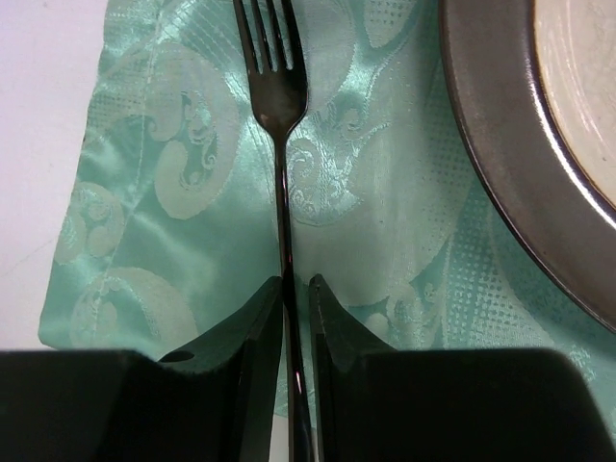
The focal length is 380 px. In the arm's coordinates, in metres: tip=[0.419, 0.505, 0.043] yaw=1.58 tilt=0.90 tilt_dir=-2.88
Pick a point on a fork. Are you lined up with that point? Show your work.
Fork: at (276, 81)
Where the gripper would land, going straight down: (297, 282)
Error right in the picture ~ -0.003 m
Error up in the picture ~ 0.076 m
Picture right, in the arm's axes = (cos(yaw), sin(yaw)) = (cos(1.58), sin(1.58)) = (-0.009, 1.000)
Picture up, in the arm's axes = (-sin(yaw), cos(yaw)) = (-1.000, -0.009)
Move = error right * picture right + error up * picture up = -0.003 * (-0.009, 1.000) + 0.076 * (-1.000, -0.009) = (-0.076, -0.004) m
Target = tip + move = (0.419, 0.505) + (-0.076, -0.004) = (0.343, 0.501) m
Length of the move = sqrt((-0.076)**2 + (-0.004)**2) = 0.076 m
Lined up (within 0.02 m)? 0.076 >= 0.02, so no
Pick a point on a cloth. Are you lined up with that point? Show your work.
Cloth: at (167, 244)
Where the gripper would land, going straight down: (297, 282)
Error right in the picture ~ -0.057 m
Error up in the picture ~ 0.015 m
Picture right, in the arm's axes = (cos(yaw), sin(yaw)) = (cos(1.58), sin(1.58)) = (-0.009, 1.000)
Picture up, in the arm's axes = (-sin(yaw), cos(yaw)) = (-1.000, -0.009)
Move = error right * picture right + error up * picture up = -0.057 * (-0.009, 1.000) + 0.015 * (-1.000, -0.009) = (-0.014, -0.057) m
Target = tip + move = (0.419, 0.505) + (-0.014, -0.057) = (0.405, 0.448) m
Length of the move = sqrt((-0.014)**2 + (-0.057)**2) = 0.059 m
Lined up (within 0.02 m)? 0.059 >= 0.02, so no
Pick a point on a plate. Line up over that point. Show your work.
Plate: at (512, 58)
Where the gripper would land, going straight down: (297, 282)
Error right in the picture ~ 0.073 m
Error up in the picture ~ 0.066 m
Picture right, in the arm's axes = (cos(yaw), sin(yaw)) = (cos(1.58), sin(1.58)) = (-0.009, 1.000)
Picture up, in the arm's axes = (-sin(yaw), cos(yaw)) = (-1.000, -0.009)
Move = error right * picture right + error up * picture up = 0.073 * (-0.009, 1.000) + 0.066 * (-1.000, -0.009) = (-0.067, 0.072) m
Target = tip + move = (0.419, 0.505) + (-0.067, 0.072) = (0.352, 0.577) m
Length of the move = sqrt((-0.067)**2 + 0.072**2) = 0.098 m
Lined up before the move (within 0.02 m)? 0.098 >= 0.02, so no
